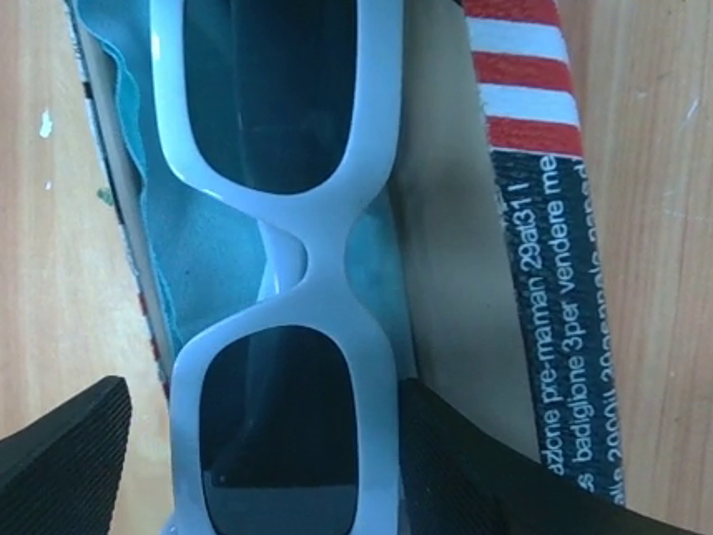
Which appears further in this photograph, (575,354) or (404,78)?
(404,78)

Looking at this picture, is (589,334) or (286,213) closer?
(589,334)

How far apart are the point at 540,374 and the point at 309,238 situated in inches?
2.13

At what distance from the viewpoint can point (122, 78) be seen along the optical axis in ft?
0.45

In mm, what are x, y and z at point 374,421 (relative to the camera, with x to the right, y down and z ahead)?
(3, 30, 137)

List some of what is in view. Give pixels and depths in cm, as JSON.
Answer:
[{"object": "case", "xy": [521, 60], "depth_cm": 9.1}]

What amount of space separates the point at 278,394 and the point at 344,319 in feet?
0.07

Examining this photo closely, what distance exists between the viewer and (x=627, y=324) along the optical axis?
180 mm

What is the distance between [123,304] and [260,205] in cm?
7.4

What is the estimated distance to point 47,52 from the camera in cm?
18.2

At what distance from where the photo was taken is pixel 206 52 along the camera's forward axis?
0.13m

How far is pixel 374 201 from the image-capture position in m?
0.14

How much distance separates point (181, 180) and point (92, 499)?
0.195ft

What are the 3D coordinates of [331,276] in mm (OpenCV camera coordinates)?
(-5, 2, 134)

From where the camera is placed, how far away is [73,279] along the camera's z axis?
187 mm

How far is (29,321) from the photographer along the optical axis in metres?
0.19

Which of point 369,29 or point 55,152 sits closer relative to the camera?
point 369,29

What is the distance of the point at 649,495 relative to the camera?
0.602 ft
